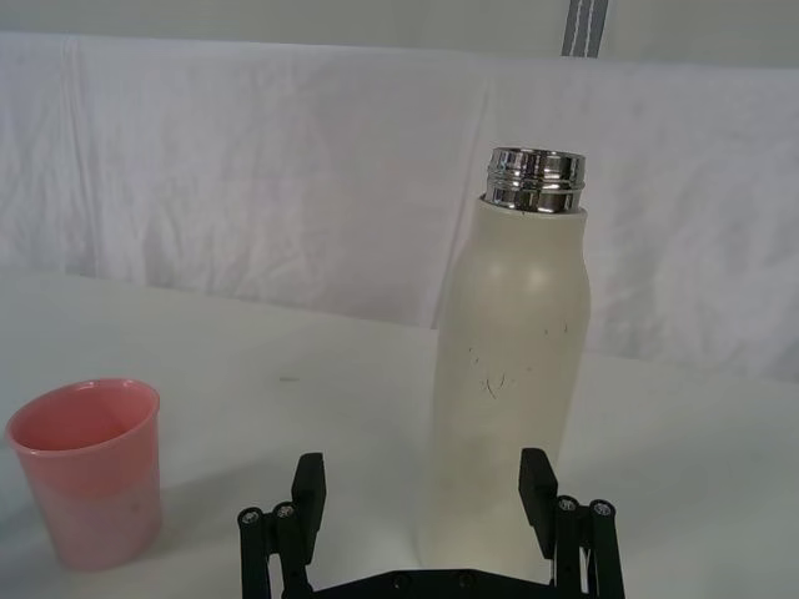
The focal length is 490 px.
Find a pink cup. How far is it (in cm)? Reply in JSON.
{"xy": [91, 468], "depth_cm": 23.1}
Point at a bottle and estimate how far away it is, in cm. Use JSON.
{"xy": [506, 388], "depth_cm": 21.1}
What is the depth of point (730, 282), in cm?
55.7
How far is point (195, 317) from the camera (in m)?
0.571
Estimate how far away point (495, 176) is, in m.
0.206
